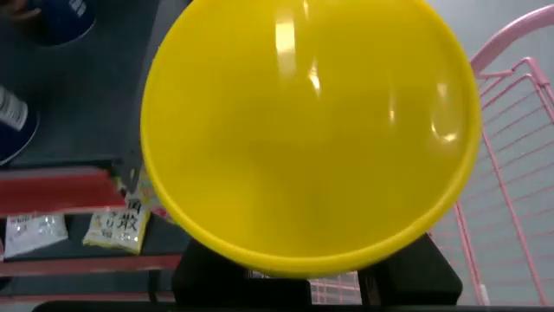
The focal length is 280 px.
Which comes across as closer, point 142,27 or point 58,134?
point 58,134

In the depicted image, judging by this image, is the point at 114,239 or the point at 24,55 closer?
the point at 24,55

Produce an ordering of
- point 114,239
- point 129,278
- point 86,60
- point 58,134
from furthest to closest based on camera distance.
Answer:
point 129,278
point 114,239
point 86,60
point 58,134

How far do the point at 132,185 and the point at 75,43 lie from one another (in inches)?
6.37

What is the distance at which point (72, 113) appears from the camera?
226 millimetres

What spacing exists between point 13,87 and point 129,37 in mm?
108

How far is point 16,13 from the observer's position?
9.58 inches

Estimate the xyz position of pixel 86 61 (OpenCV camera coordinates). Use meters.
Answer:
(-0.174, -0.088, 0.257)

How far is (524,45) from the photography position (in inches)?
59.24

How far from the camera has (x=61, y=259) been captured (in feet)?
1.995

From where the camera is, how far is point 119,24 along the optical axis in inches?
11.03

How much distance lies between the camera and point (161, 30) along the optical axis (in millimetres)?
282

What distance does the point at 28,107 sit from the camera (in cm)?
21.8

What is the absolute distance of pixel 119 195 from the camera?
0.213 metres

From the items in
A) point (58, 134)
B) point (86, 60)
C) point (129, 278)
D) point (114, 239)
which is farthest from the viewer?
point (129, 278)

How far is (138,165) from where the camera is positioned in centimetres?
23.0

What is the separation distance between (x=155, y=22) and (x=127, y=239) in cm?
48.6

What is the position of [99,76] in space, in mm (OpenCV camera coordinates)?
(-155, -70, 245)

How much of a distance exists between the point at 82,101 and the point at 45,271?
23.68 inches

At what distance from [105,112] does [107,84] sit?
0.031 m

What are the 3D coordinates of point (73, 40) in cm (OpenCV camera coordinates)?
(-19.8, -11.4, 27.4)

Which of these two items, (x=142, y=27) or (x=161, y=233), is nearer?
(x=142, y=27)

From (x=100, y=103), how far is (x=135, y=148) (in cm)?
4.9
